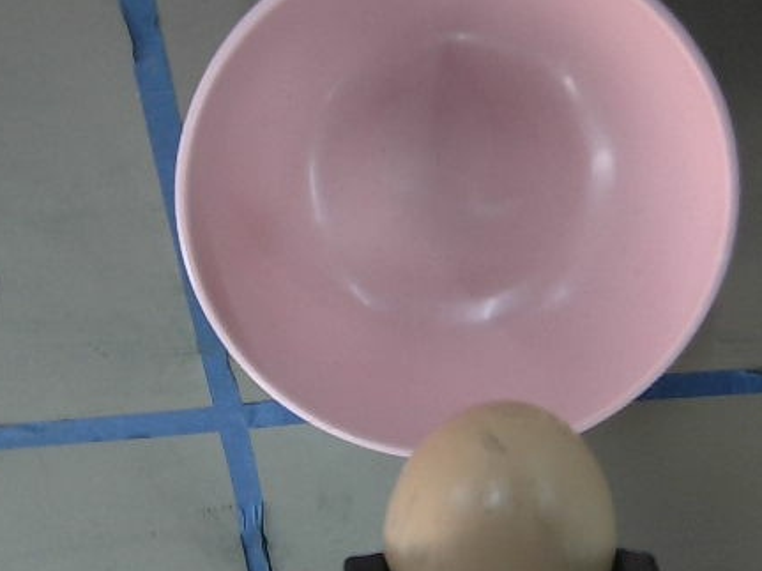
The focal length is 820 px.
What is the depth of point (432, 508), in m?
0.15
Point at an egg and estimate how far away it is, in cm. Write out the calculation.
Position in the image: (501, 520)
Edge pixels: (389, 568), (616, 532)
Span in the image = √((616 - 389)² + (568 - 532)²) = 230 px
Physical span ≈ 4.3 cm
Depth = focal length × physical span / span in the image = 820 × 4.3 / 230 = 15.3 cm
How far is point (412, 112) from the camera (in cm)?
22.9
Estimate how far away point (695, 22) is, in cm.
22.9
